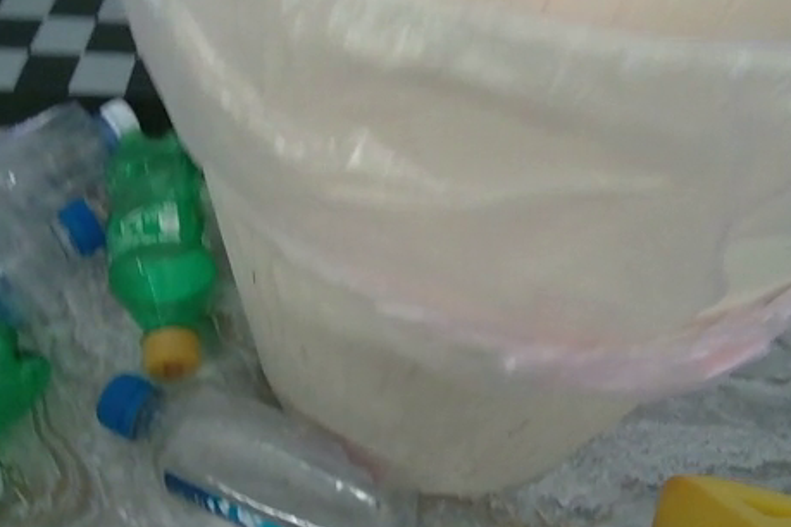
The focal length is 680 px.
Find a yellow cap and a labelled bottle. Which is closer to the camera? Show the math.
Yellow cap: pixel (171, 350), depth ≈ 35.2 cm
Labelled bottle: pixel (264, 471), depth ≈ 30.8 cm
Comparison: 30.8 < 35.2
Answer: labelled bottle
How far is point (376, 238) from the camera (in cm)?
15.1
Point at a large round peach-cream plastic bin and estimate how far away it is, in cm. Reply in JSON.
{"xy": [516, 209], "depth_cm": 12.6}
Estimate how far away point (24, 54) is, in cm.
48.6
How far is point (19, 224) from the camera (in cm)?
39.0
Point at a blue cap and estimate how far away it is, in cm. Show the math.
Position in the image: (130, 393)
Edges: (112, 431), (138, 376)
Apparent span = √((138 - 112)² + (431 - 376)²) = 61 px
Actual span ≈ 2.9 cm
Depth = focal length · actual span / apparent span = 680 · 2.9 / 61 = 32.3 cm
